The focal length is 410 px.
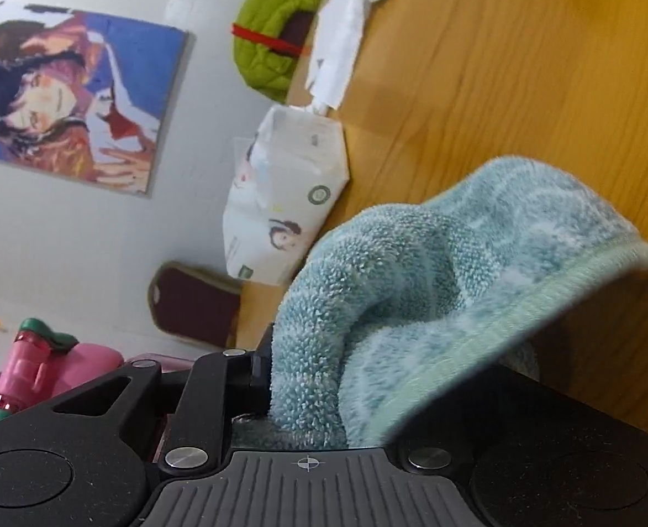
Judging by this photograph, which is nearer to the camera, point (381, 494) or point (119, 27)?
point (381, 494)

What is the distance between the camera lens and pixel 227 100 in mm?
1649

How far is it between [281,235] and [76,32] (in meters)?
1.696

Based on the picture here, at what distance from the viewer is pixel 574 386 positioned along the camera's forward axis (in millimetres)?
110

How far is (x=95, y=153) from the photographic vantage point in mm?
1606

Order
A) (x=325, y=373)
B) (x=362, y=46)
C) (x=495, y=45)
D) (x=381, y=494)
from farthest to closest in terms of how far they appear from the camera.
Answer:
(x=362, y=46) → (x=495, y=45) → (x=325, y=373) → (x=381, y=494)

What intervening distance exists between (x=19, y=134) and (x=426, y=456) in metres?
2.095

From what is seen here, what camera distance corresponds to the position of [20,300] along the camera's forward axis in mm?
1832

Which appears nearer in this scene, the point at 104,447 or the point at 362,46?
the point at 104,447

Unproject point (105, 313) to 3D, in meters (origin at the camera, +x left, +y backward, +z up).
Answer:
(1.169, -1.984, -0.275)

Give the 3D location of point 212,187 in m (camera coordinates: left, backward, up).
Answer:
(0.508, -1.814, 0.346)

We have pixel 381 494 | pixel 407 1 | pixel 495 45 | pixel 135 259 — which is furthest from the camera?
pixel 135 259

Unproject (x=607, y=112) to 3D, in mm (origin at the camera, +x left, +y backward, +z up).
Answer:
(-97, -109, 50)

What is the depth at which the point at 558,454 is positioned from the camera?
5.6cm

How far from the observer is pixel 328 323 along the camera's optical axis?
0.091 metres

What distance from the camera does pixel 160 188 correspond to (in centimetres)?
175.7

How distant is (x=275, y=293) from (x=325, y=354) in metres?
0.435

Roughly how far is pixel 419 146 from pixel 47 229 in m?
2.040

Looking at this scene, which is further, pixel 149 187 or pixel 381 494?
pixel 149 187

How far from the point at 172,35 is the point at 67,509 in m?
1.823

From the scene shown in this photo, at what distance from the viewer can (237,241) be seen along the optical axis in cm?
42.1

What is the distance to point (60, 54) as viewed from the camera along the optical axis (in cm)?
136.1

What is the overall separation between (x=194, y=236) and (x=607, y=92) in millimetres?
1938
